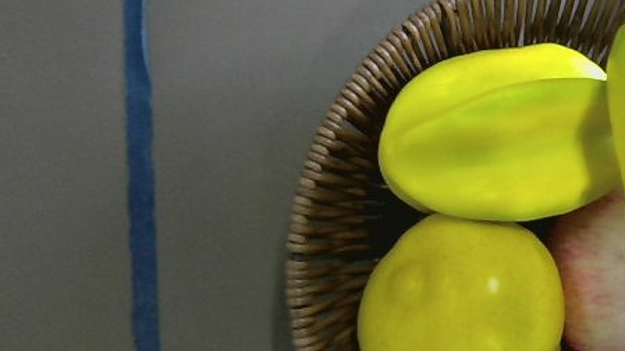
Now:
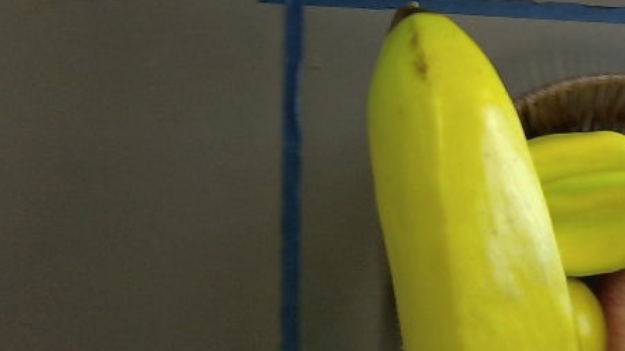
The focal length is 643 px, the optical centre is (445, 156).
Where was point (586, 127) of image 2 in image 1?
[520, 40]
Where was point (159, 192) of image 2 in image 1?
out of view
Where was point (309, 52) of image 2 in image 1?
out of view
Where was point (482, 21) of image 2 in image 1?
out of view
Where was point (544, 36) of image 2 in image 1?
out of view
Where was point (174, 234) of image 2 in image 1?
out of view
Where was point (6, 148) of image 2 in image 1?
out of view
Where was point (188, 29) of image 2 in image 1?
out of view
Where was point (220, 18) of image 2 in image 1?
out of view
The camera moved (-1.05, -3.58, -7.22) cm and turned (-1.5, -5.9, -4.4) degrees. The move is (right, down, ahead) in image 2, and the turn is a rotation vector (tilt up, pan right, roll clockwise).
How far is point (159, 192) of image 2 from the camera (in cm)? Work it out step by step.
Same point in image 1: out of view, so can't triangulate
Depth by eye ≈ 33.3 cm
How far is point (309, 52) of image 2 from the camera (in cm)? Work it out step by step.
Same point in image 1: out of view, so can't triangulate
Depth by eye ≈ 34.4 cm
